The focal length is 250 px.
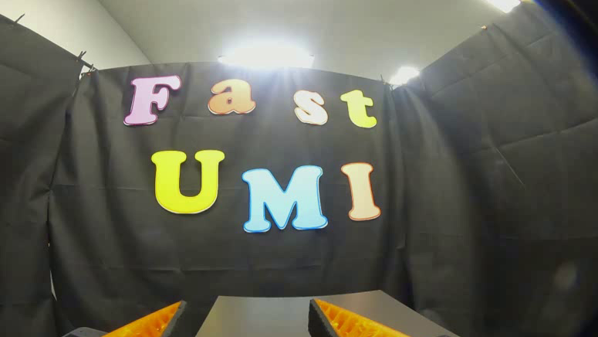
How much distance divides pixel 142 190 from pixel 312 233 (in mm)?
752

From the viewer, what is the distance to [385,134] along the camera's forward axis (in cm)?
128.5

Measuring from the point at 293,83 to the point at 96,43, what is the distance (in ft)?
5.27

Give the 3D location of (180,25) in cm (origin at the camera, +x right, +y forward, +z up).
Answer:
(-106.3, 193.6, 169.6)

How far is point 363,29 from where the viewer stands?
2.21 metres

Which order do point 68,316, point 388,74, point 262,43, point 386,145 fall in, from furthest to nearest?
point 388,74, point 262,43, point 386,145, point 68,316

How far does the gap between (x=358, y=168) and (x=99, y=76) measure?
57.71 inches

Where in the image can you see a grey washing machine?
(258, 332)

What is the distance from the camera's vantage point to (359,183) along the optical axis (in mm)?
1146

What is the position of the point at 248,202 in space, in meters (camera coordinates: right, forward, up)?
(-0.211, 1.029, -0.159)

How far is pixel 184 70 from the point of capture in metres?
1.15

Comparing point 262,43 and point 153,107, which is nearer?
point 153,107

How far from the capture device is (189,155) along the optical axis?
3.383 feet

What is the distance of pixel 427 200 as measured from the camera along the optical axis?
3.265ft

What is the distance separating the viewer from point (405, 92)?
127.0 centimetres

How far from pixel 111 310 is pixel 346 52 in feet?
10.70

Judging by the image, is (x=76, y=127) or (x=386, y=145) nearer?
(x=76, y=127)

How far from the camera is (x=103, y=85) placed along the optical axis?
3.155 feet
